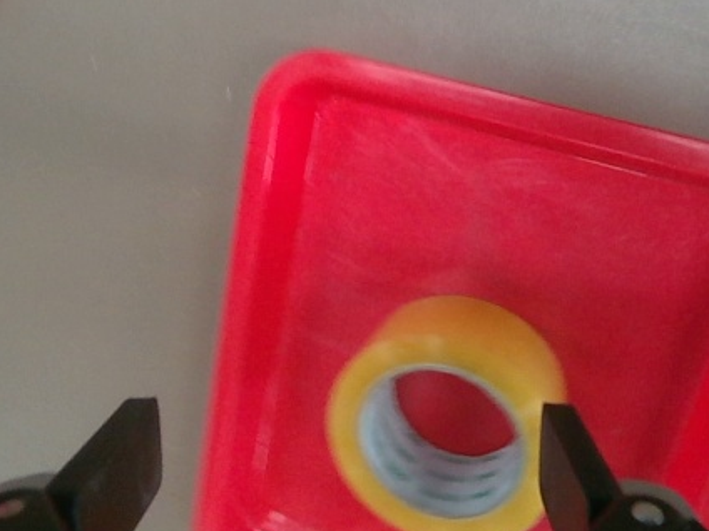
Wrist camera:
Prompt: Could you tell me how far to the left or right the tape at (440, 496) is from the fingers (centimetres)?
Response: 3.3 cm to the right

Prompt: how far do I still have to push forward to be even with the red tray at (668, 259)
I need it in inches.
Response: 5.5 in

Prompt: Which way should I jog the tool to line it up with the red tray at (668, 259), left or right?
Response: right

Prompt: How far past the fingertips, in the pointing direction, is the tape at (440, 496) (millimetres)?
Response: 148 mm

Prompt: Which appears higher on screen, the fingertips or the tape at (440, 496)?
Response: the fingertips

